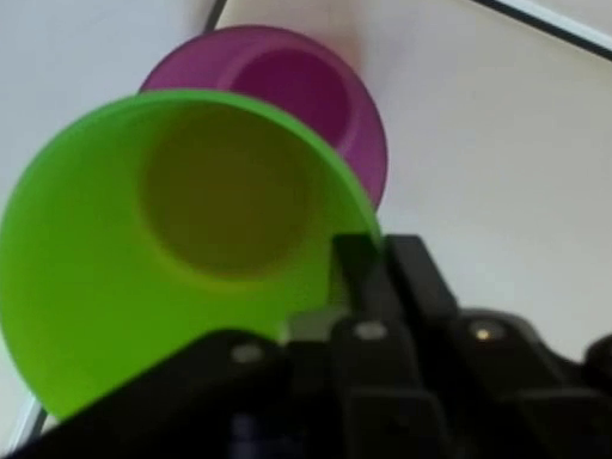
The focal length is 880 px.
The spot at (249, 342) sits 122 millimeters from the camera.
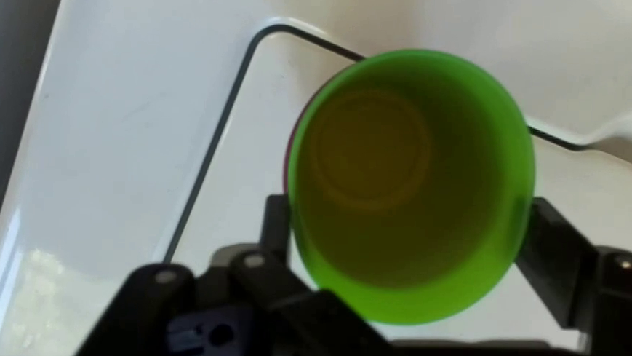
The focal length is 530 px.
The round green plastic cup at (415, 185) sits 242 millimeters from the camera.
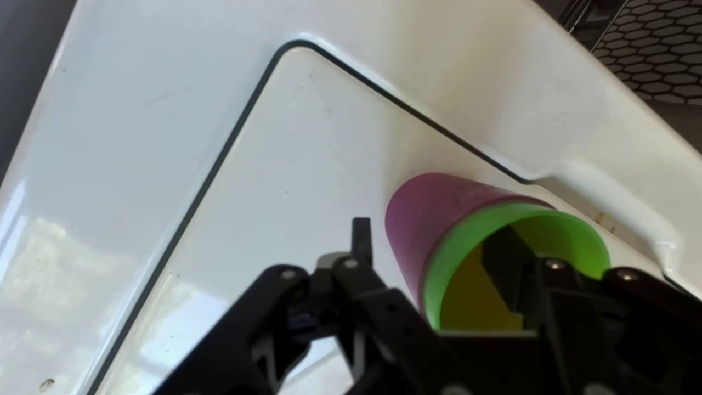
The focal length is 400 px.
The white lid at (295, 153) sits 228 millimeters from the camera.
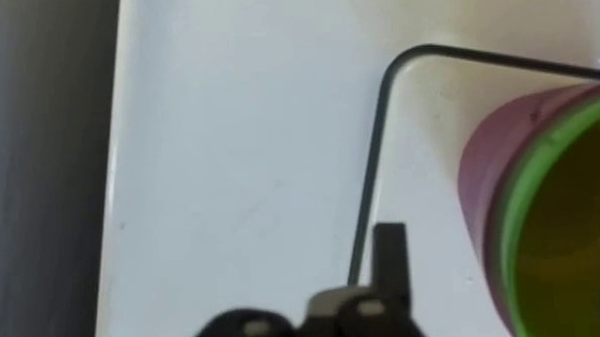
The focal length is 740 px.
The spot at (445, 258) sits 260 millimeters from the camera.
